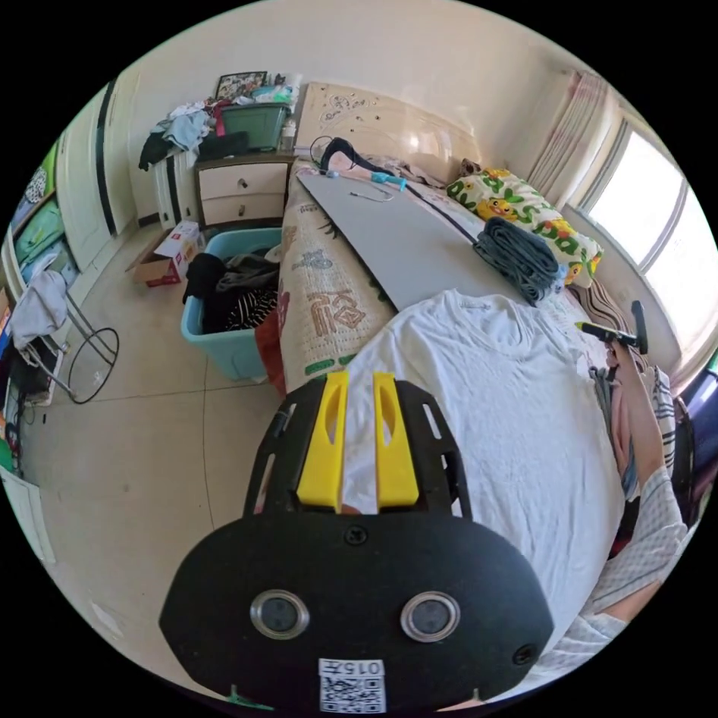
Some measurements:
### Is it point (257, 367) or point (452, 287) that's farther from the camera? Answer in a sentence.
Comparing how far point (257, 367) and point (452, 287) are from the camera, the farther is point (257, 367).

### How far off is point (367, 325) from whoever took this picture? Give it in inches. Answer in a sentence.
Point (367, 325) is at a depth of 10.2 in.

### For this image, determine the depth of point (534, 390). Give it in inches. Answer in a sentence.
The range from the camera to point (534, 390) is 10.1 in.

